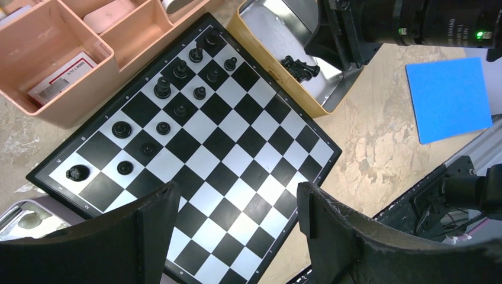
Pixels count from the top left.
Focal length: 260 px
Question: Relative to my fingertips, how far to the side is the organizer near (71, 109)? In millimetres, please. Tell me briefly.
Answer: Estimate: 167 mm left.

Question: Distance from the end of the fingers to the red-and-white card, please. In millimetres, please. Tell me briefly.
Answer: Close to 247 mm.

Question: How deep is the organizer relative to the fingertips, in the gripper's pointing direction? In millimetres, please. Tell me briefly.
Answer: Roughly 105 mm.

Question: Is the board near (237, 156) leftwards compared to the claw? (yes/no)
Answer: Yes.

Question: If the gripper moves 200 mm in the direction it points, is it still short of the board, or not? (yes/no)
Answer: No.

